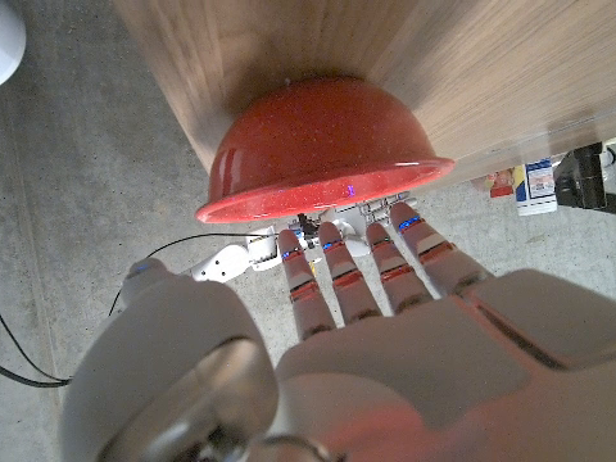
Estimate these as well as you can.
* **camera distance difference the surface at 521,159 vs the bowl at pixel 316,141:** 52.8 cm
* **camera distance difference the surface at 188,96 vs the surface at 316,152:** 2.5 cm
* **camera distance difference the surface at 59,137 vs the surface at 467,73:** 71.2 cm
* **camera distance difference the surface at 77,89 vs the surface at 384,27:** 78.3 cm
